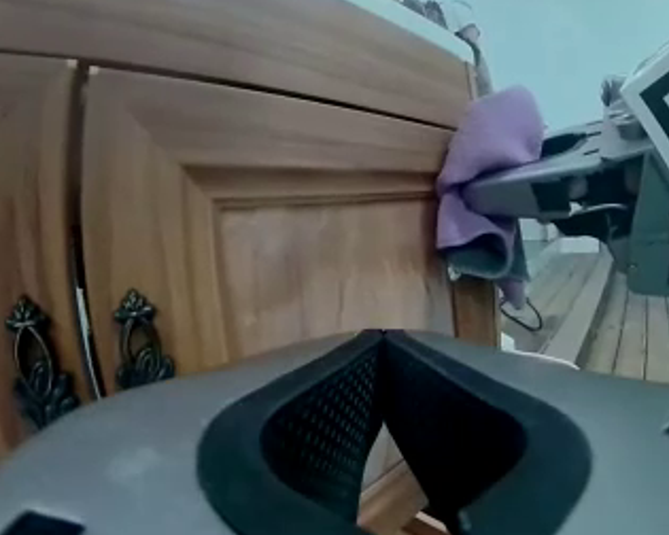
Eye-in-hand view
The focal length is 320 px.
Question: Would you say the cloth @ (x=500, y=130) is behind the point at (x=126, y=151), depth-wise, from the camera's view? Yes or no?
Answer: yes

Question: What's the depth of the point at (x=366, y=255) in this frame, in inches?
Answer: I'd say 7.2 inches.

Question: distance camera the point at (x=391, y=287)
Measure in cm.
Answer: Depth: 19.9 centimetres.

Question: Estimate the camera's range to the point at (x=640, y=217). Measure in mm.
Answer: 126 millimetres or so.

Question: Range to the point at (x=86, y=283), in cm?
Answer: It's about 9.8 centimetres away.

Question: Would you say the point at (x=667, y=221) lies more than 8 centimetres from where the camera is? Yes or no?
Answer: yes

